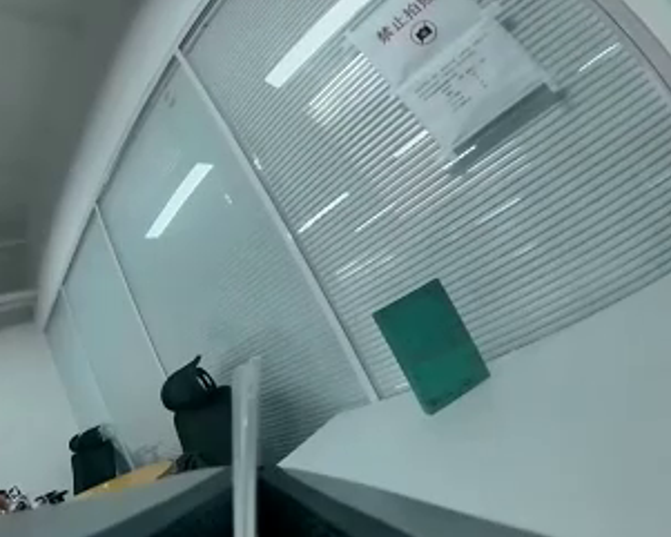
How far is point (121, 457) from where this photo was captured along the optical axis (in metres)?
2.19

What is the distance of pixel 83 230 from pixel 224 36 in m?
1.68

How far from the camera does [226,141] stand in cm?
124.1

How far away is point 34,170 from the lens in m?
2.37

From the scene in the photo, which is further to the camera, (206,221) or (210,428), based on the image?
(206,221)

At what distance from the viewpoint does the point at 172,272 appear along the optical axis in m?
1.50

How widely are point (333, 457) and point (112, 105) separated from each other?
2089 mm

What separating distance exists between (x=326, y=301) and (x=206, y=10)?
4.369 ft

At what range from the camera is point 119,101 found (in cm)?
156.3

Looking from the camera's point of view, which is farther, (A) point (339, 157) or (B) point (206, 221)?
(B) point (206, 221)

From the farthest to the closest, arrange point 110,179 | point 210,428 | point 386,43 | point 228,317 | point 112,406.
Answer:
point 112,406
point 110,179
point 228,317
point 210,428
point 386,43

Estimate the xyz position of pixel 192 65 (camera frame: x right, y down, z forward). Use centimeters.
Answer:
(-58.3, -91.5, 129.4)

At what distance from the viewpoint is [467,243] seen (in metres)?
0.90

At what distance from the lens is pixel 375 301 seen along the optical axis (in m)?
1.03

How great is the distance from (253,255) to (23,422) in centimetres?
346.3

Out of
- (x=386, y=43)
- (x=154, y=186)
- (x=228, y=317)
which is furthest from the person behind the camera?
(x=154, y=186)

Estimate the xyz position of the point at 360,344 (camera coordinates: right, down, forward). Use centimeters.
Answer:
(8.2, 24.0, 107.0)

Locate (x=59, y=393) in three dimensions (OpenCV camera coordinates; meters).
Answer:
(-2.966, 1.341, 2.712)

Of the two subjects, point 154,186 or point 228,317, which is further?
point 154,186

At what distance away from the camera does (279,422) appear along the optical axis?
1.27 m

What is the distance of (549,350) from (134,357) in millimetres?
2054

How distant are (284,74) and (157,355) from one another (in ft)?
5.00

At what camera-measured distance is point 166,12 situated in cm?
131.5
